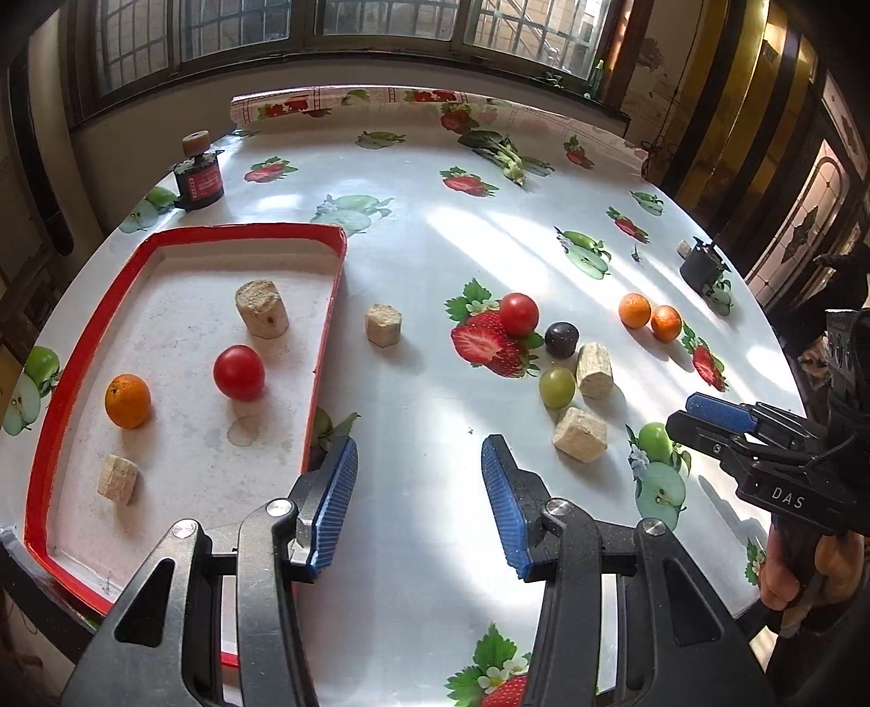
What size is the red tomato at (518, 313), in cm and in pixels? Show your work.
True span ≈ 3.3 cm
Edges: (518, 292), (518, 338)
Span in the image = 338 - 292 = 46 px
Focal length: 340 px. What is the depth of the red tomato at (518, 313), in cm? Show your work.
Distance = focal length · true span / span in the image = 340 · 3.3 / 46 = 24.4 cm
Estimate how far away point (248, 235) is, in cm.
25.2
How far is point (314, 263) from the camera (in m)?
0.265
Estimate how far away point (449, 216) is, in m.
0.335
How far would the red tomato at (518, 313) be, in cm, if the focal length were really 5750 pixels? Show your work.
Distance = focal length · true span / span in the image = 5750 · 3.3 / 46 = 412.5 cm
